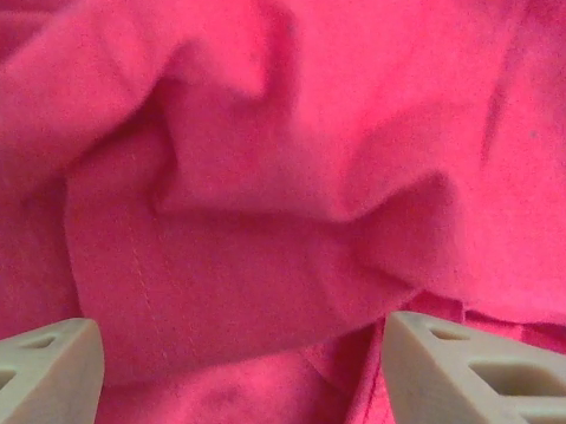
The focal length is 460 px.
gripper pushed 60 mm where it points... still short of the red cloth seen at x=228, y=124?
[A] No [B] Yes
[A] No

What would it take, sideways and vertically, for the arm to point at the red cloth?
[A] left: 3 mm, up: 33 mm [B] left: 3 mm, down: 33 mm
[A] left: 3 mm, up: 33 mm

